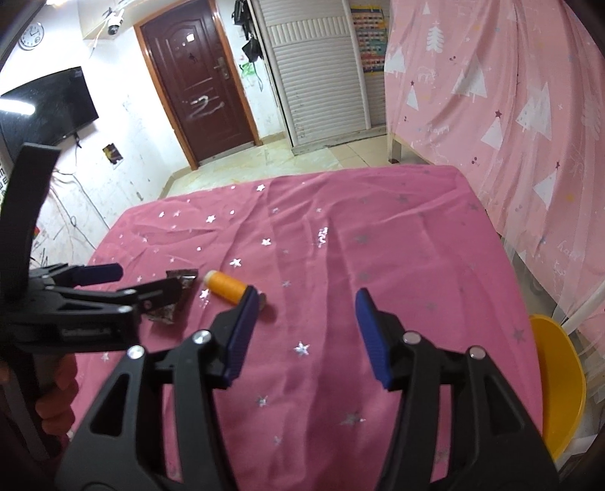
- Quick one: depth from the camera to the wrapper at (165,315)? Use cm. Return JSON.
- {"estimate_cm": 16.0}
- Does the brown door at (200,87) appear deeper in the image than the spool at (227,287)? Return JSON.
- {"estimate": true}
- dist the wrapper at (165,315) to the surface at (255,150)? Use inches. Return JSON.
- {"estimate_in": 98.5}
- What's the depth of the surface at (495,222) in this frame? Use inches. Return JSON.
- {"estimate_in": 29.6}
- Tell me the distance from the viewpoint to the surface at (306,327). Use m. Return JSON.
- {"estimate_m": 0.147}
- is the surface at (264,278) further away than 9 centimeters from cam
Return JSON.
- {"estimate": true}
